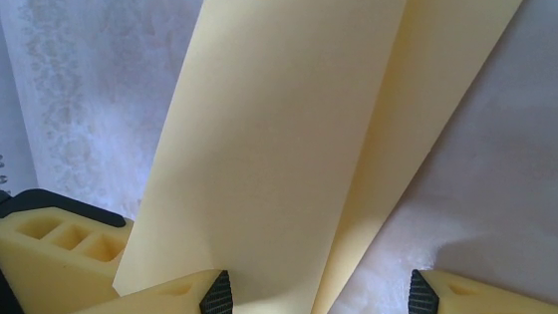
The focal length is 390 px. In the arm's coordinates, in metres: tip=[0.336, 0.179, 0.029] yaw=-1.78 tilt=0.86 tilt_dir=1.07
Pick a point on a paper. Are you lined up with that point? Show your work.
Paper: at (297, 27)
Going straight down, the gripper lands at: (374, 260)
Offset right in the image ≈ -0.014 m
Offset up in the image ≈ 0.060 m
Image right, in the arm's axes = (cos(yaw), sin(yaw)) = (cos(-1.78), sin(-1.78)) = (-0.208, -0.978)
Image up, in the arm's axes = (-sin(yaw), cos(yaw)) = (0.978, -0.208)
Move = offset right · image right + offset up · image up = -0.014 · (-0.208, -0.978) + 0.060 · (0.978, -0.208) = (0.062, 0.001) m
New position = tip + move = (0.336, 0.179) + (0.062, 0.001) = (0.398, 0.180) m
Length of the move = √(0.062² + 0.001²) = 0.062 m
Lined up (within 0.02 m)? 0.062 ≥ 0.02, so no
